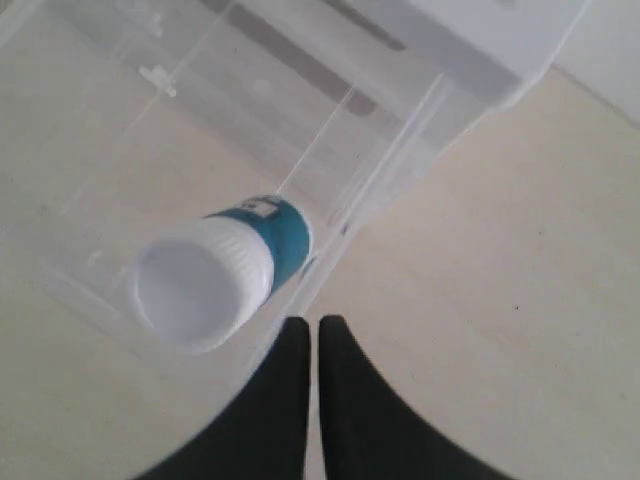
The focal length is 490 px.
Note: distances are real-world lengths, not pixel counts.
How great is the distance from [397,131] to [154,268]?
138 mm

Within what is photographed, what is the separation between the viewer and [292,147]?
342 mm

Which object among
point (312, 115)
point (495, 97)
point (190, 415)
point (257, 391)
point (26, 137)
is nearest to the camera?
point (257, 391)

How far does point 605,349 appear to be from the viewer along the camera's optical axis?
14.92 inches

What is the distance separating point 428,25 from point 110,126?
0.934 feet

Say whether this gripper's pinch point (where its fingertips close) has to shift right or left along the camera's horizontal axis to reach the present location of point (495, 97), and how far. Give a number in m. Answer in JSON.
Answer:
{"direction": "right", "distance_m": 0.056}

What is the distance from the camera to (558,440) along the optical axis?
1.167ft

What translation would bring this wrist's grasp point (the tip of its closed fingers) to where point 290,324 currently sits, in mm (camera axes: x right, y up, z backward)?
(-6, 8, 9)

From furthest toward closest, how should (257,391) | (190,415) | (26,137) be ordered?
(26,137) > (190,415) > (257,391)

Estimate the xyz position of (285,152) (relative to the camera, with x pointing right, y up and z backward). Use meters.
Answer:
(-0.024, 0.048, -0.355)

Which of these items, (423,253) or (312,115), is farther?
(423,253)

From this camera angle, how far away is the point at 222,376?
1.091 feet

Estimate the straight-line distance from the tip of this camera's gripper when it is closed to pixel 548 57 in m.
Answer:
0.11

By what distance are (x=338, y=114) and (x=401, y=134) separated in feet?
0.16

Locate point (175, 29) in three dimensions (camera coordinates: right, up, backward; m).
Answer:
(-0.088, 0.116, -0.304)

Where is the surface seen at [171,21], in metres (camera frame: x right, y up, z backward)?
(-0.089, 0.119, -0.299)

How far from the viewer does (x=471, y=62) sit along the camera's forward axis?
15.1 centimetres

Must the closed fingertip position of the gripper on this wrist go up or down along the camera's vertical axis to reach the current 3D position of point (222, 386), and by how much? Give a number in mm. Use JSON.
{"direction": "down", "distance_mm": 80}

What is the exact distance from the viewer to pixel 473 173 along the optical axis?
402mm

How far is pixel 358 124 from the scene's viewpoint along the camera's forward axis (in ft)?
0.87

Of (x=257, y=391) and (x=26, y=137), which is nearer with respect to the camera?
(x=257, y=391)

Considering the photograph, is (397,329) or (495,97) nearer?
(495,97)

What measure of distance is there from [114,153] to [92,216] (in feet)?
0.16

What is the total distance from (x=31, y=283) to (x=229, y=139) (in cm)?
16.7

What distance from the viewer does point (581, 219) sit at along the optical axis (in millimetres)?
405

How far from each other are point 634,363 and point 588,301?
0.06 m

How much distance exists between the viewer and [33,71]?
1.201ft
